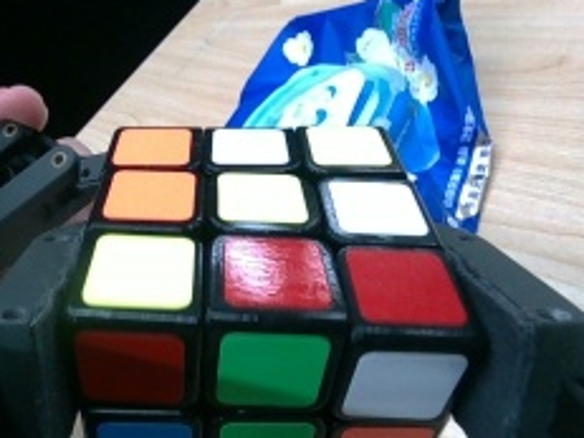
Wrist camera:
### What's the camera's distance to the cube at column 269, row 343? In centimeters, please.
About 7.6 centimeters from the camera.

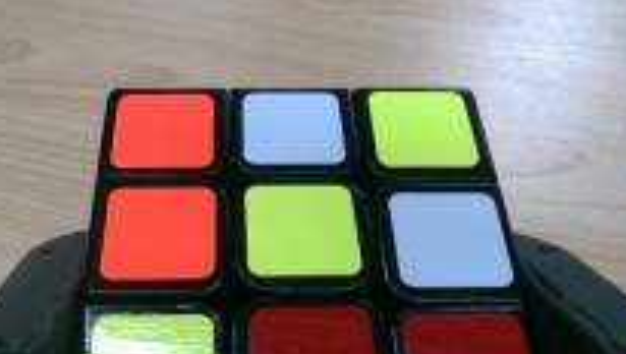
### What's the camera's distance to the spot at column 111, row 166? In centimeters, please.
About 8.0 centimeters from the camera.

